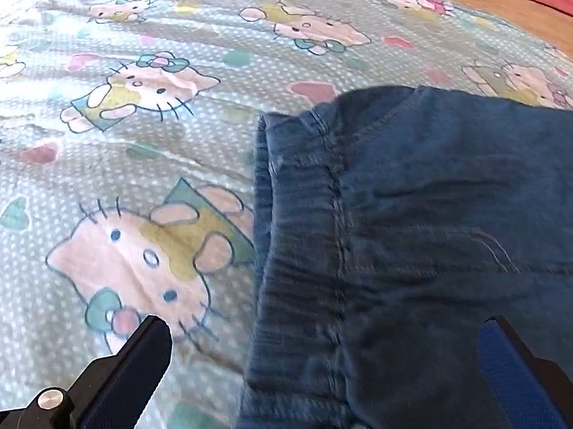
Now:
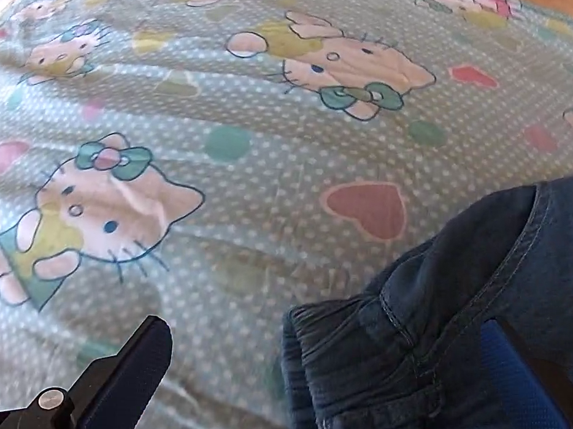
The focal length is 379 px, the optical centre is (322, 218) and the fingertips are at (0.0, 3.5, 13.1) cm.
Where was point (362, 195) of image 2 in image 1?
[311, 87]
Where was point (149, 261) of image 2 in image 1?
[182, 110]
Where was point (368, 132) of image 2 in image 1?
[320, 60]
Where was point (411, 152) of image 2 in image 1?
[345, 71]
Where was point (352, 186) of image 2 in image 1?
[306, 83]
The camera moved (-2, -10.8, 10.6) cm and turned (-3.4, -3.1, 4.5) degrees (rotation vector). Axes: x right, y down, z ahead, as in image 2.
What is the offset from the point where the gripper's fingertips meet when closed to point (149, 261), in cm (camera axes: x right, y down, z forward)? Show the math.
Same point in image 1: (182, 110)
Lens distortion: too large to triangulate
Estimated depth ≈ 15.1 cm
Right of the camera ≈ -7.5 cm
Down from the camera ≈ 1.8 cm
From the fingertips = (right, down, depth) − fingertips = (-7.5, 1.8, 15.1) − (0.0, 3.5, 13.1) = (-7.5, -1.7, 2.0) cm
Between the fingers? no
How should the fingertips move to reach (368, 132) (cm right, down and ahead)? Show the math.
Same point in image 1: (320, 60)
Lens distortion: too large to triangulate
Estimated depth ≈ 19.0 cm
Right of the camera = (x − centre x) × depth ÷ focal length = (368 − 322) × 19.0 ÷ 379 = 2.3 cm
Down from the camera = (y − centre y) × depth ÷ focal length = (132 − 218) × 19.0 ÷ 379 = -4.3 cm
From the fingertips = (right, down, depth) − fingertips = (2.3, -4.3, 19.0) − (0.0, 3.5, 13.1) = (2.3, -7.8, 5.9) cm
Between the fingers? no
